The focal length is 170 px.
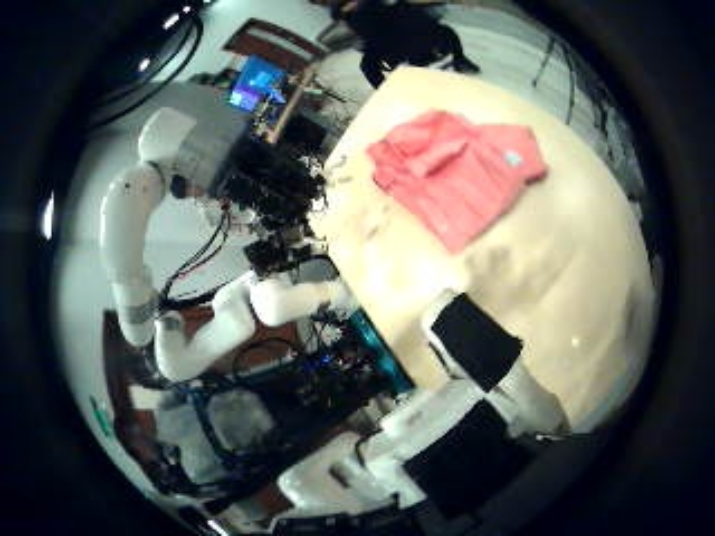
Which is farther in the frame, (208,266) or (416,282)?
(208,266)

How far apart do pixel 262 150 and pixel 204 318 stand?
166.8 centimetres

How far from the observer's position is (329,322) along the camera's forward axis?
66.0cm

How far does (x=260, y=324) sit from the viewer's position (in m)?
1.548

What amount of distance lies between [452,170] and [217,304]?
62.7 centimetres

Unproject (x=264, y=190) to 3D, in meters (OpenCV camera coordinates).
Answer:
(-0.112, -0.093, 0.190)

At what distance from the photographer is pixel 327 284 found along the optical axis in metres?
0.505

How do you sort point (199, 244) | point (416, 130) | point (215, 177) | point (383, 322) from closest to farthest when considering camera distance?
point (215, 177) < point (416, 130) < point (383, 322) < point (199, 244)

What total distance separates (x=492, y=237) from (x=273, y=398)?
94.5 cm

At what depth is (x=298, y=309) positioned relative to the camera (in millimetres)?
407

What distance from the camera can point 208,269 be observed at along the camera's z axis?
141.8 centimetres

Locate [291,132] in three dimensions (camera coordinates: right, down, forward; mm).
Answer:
(-786, -1689, 1750)

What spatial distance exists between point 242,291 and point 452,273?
510 mm

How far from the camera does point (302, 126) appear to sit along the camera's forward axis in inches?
68.16

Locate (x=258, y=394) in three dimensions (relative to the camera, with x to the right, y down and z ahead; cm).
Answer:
(-40.0, 55.5, 53.6)

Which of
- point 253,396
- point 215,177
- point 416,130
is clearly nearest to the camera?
point 215,177

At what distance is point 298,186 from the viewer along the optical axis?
0.726 feet

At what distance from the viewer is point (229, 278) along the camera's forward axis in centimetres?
152.3

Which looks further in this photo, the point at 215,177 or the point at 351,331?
the point at 351,331

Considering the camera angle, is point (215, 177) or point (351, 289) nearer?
point (215, 177)

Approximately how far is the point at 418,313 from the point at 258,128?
2.276 metres

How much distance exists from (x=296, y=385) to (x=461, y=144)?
1.038 m

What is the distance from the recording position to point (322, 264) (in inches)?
34.19
